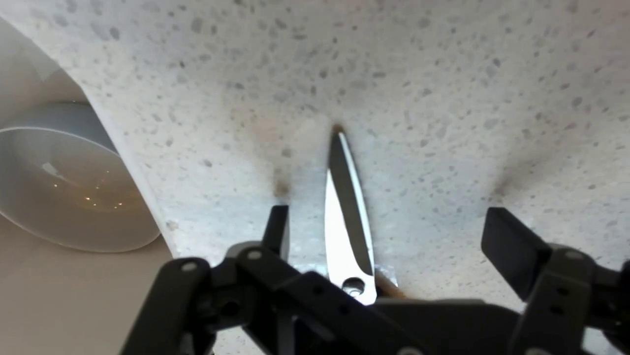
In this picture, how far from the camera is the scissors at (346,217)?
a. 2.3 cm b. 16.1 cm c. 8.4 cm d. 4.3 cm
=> b
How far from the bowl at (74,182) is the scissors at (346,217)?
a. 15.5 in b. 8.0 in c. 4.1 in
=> a
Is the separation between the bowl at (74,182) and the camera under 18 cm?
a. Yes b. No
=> b
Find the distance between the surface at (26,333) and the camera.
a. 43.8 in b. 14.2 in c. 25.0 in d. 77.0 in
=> b
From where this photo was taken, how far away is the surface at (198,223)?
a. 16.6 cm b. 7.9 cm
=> a
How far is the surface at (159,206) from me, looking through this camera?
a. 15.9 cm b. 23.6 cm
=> a
